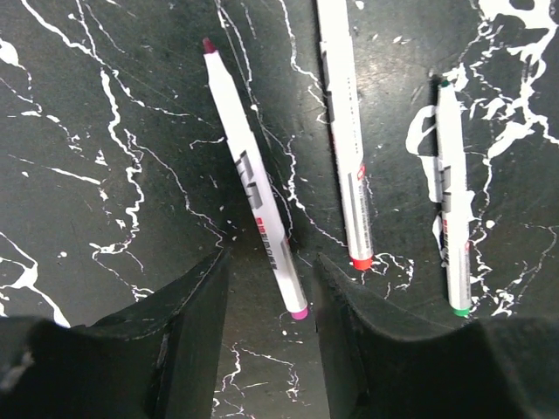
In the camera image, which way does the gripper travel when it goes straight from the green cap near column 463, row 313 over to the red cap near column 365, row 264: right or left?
Left
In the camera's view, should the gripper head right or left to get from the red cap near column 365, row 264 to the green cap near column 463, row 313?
Right
